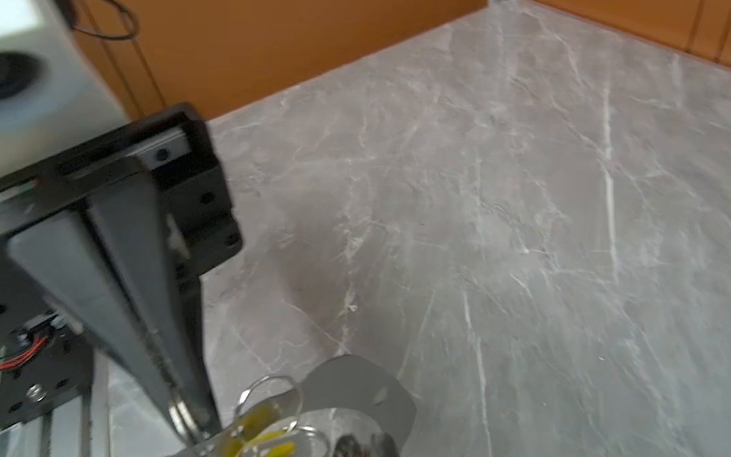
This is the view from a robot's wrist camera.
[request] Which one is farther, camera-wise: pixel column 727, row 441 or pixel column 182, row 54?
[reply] pixel column 182, row 54
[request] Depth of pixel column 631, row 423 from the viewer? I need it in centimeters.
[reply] 28.6
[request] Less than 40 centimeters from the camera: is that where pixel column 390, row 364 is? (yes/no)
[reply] yes
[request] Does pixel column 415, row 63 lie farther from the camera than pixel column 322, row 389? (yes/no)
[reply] yes
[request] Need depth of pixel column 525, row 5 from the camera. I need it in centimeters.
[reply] 72.7
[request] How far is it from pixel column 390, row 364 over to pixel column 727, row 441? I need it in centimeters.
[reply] 20.5
